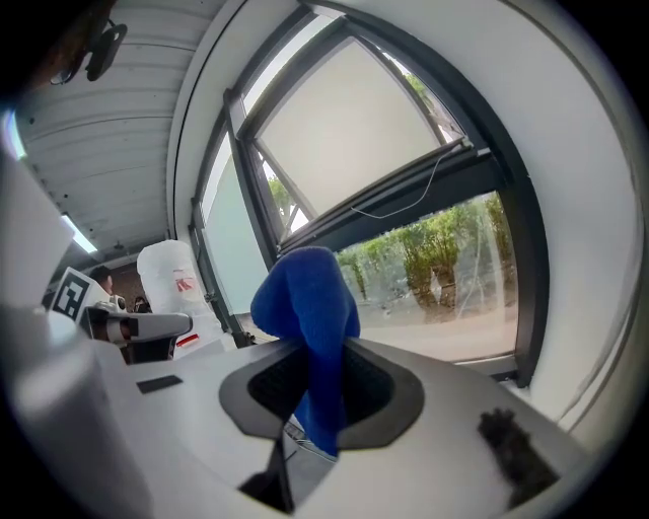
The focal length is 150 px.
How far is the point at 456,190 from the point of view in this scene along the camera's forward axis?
0.282 metres

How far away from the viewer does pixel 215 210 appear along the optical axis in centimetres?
138.9

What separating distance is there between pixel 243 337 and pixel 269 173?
5.260 ft

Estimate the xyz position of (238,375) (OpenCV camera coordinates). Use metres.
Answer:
(-0.038, 0.050, 0.051)

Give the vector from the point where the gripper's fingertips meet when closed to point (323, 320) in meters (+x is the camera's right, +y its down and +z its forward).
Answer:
(0.005, -0.017, -0.020)

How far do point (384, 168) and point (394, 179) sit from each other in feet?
0.910

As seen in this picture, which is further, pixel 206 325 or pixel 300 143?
pixel 300 143

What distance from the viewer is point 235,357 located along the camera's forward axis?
0.065 meters

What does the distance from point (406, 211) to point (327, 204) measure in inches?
19.10

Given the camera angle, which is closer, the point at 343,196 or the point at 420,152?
the point at 420,152

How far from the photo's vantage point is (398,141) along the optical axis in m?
0.488

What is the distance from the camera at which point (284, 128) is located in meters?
0.702

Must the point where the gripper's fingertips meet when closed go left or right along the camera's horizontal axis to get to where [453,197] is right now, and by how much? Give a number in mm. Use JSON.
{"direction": "right", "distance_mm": 308}

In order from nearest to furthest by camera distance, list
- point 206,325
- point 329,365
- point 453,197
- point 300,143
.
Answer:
point 329,365 → point 453,197 → point 206,325 → point 300,143

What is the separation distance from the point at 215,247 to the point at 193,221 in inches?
55.23

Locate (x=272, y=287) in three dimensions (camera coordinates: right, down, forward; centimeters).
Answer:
(-3.9, 2.0, 10.2)

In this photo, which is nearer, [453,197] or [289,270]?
[289,270]

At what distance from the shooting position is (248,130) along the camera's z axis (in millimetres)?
688

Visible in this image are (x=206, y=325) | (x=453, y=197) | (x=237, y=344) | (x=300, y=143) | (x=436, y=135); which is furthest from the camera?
(x=237, y=344)

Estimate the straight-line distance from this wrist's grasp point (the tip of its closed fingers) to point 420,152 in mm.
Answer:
691

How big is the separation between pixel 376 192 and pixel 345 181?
34.4 cm

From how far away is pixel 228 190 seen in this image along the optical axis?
1100mm

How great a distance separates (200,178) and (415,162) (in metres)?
2.407

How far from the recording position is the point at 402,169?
0.336 meters

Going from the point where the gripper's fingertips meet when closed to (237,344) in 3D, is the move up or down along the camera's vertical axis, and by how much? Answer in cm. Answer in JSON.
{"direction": "down", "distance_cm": 93.9}

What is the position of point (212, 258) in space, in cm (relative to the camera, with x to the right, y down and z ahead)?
(-156.9, -0.3, 179.8)

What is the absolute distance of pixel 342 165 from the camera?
0.648 metres
